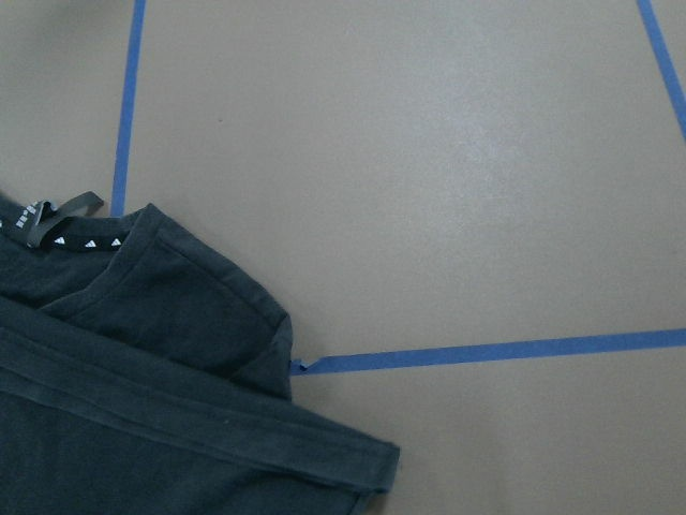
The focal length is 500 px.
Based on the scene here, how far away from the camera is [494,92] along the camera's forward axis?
1.177 ft

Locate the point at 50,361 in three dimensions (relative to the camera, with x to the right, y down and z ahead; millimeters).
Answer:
(-181, 65, 306)

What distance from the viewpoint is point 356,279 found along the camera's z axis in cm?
31.8

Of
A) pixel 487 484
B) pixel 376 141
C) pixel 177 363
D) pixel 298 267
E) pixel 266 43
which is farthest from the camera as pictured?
pixel 266 43

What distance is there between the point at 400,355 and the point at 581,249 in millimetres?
133

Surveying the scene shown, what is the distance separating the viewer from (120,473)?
27.8cm

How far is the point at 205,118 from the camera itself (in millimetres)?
374

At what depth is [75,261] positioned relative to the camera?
329 millimetres

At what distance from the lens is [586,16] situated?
0.38m

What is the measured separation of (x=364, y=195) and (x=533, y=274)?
12.0cm

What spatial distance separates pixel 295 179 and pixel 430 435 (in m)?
0.19

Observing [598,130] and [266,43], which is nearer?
[598,130]

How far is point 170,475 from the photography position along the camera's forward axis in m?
0.28

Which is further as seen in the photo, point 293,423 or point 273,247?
point 273,247

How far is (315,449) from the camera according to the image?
0.928 ft

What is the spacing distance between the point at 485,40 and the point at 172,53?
247 millimetres

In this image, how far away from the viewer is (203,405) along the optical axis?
0.957 feet

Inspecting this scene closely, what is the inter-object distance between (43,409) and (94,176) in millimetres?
165

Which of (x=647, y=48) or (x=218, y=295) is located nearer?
(x=218, y=295)

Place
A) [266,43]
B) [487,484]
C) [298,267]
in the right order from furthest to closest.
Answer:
[266,43], [298,267], [487,484]

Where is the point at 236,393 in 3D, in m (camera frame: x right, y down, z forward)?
(-0.064, 0.082, 0.295)

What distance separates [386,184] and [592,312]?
0.15 meters

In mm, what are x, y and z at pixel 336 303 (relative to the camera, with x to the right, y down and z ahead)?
(-5, 30, 314)
